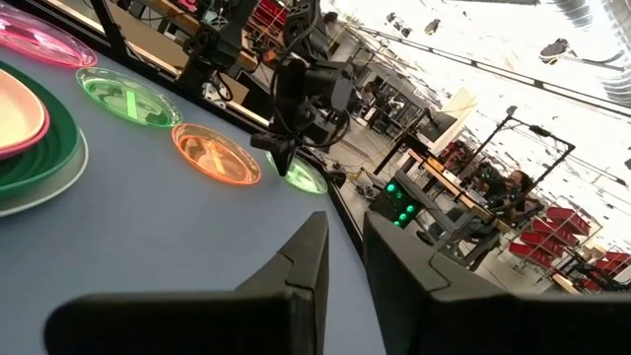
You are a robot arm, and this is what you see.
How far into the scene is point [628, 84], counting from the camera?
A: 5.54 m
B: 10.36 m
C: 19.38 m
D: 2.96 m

D: 2.96 m

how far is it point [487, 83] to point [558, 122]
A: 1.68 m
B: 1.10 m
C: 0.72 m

B: 1.10 m

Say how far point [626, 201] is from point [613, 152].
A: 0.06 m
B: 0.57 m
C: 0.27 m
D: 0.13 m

B: 0.57 m

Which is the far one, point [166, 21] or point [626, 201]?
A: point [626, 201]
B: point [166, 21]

A: point [626, 201]

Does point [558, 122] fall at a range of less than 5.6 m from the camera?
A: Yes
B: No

A: Yes

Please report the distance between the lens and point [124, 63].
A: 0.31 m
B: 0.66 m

B: 0.66 m

